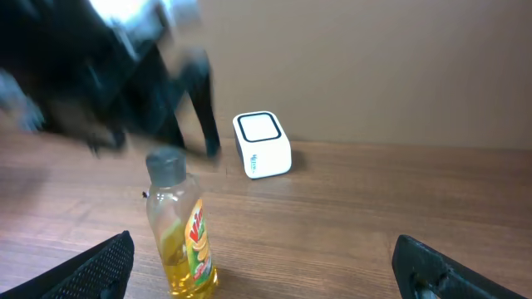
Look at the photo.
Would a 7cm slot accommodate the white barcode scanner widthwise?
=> Nope
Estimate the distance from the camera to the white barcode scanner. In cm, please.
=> 48.1cm or so.
